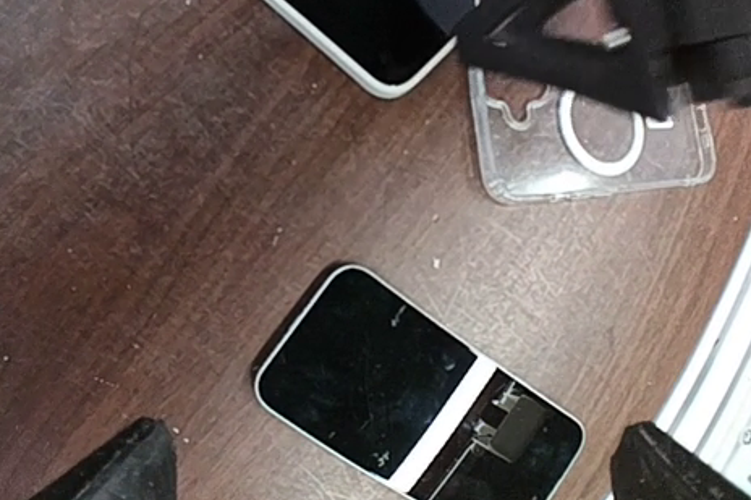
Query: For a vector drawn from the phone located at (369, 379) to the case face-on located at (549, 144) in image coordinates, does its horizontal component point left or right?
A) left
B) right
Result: B
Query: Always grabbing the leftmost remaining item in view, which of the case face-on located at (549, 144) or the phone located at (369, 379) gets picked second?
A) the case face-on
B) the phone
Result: A
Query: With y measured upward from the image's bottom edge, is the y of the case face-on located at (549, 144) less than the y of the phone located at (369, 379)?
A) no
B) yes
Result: A
